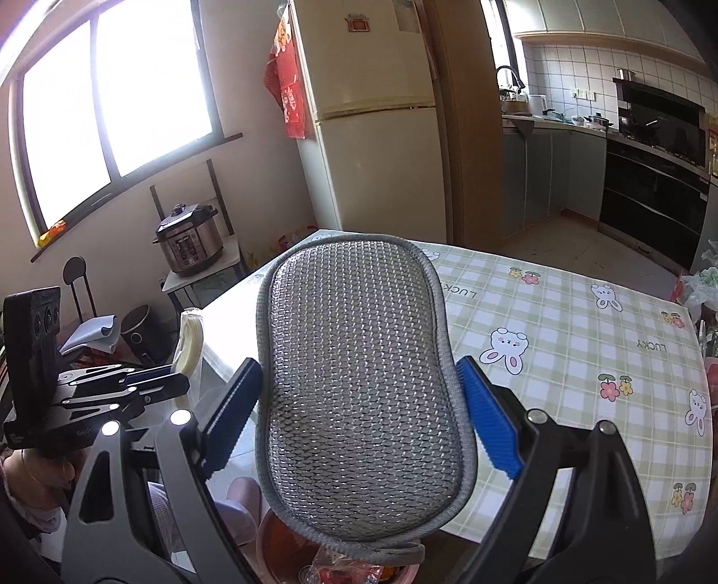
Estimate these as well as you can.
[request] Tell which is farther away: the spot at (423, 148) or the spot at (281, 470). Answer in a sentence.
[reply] Comparing the spot at (423, 148) with the spot at (281, 470), the object at greater depth is the spot at (423, 148).
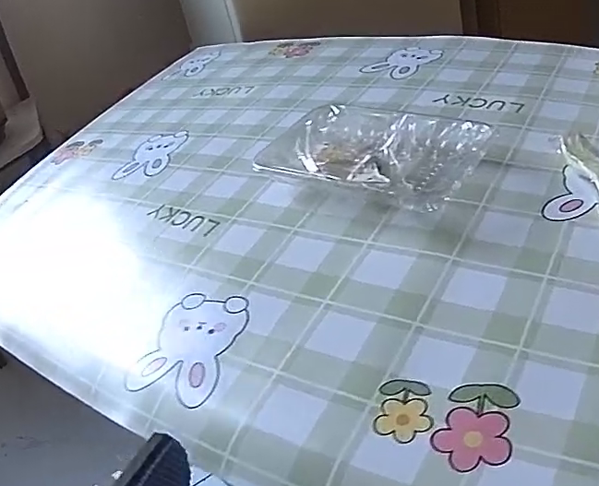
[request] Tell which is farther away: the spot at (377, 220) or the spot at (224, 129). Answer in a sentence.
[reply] Comparing the spot at (377, 220) with the spot at (224, 129), the object at greater depth is the spot at (224, 129).
